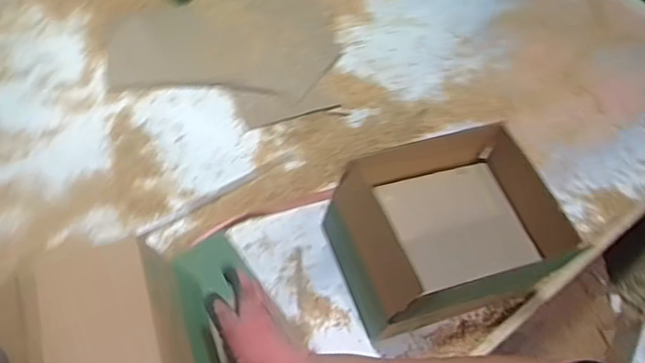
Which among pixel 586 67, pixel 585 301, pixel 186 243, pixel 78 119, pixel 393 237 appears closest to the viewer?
pixel 393 237

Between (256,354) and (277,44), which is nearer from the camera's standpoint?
(256,354)

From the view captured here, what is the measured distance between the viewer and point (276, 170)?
0.894m

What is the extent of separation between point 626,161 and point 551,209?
432 millimetres

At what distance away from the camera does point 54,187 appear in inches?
31.54

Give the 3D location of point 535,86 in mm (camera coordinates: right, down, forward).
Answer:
(431, -197, 1162)

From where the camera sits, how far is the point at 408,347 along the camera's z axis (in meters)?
0.796

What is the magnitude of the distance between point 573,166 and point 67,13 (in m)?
0.999

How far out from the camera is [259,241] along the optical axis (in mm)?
823

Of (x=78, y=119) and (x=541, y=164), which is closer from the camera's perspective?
(x=78, y=119)

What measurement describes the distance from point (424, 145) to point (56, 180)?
1.811 ft

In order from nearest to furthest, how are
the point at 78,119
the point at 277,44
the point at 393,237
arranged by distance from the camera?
the point at 393,237, the point at 78,119, the point at 277,44

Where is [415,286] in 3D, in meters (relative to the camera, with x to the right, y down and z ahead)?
(0.102, 0.118, 0.641)

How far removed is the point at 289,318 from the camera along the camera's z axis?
30.63 inches

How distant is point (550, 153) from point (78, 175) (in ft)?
2.731

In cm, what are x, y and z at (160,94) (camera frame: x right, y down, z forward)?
(-28.7, -15.3, 92.9)

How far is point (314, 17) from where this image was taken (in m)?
1.088

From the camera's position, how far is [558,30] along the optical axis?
1.241m

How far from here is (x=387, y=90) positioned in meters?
1.037

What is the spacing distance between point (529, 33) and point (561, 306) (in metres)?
0.966

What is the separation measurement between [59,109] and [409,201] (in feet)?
1.948

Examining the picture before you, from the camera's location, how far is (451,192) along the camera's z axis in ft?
2.743

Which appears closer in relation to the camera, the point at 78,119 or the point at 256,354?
the point at 256,354
